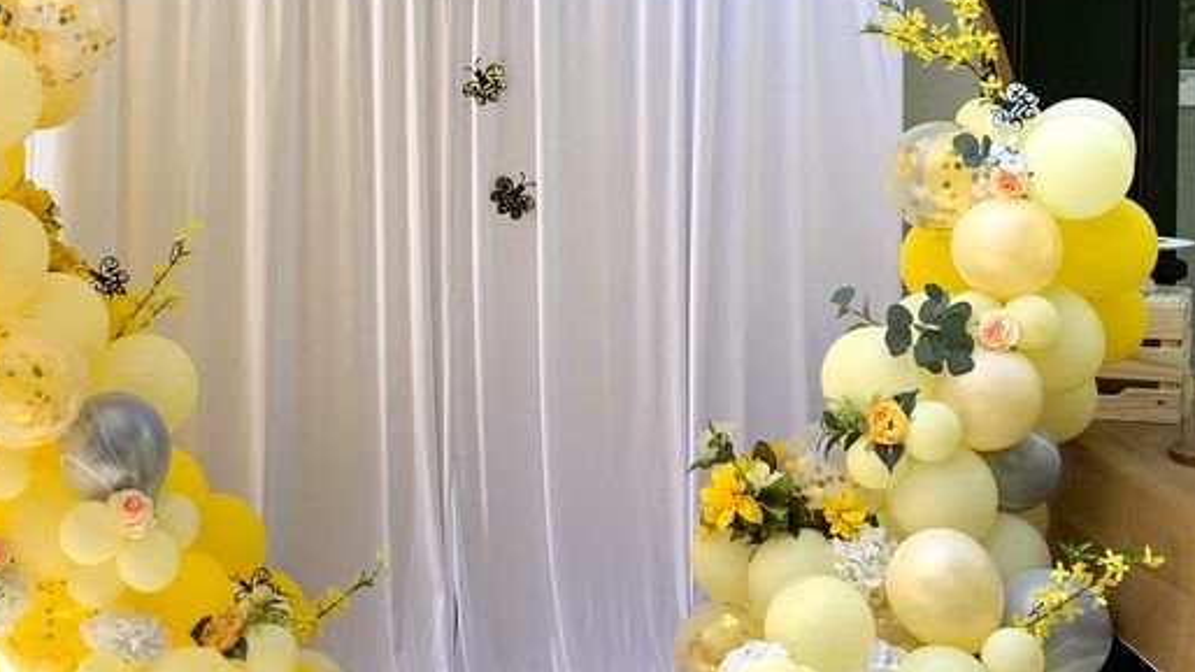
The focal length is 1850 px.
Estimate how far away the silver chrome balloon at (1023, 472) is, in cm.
362.5
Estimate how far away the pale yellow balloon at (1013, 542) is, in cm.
361.1
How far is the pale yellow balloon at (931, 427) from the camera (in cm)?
349.8
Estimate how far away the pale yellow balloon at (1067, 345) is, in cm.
359.8
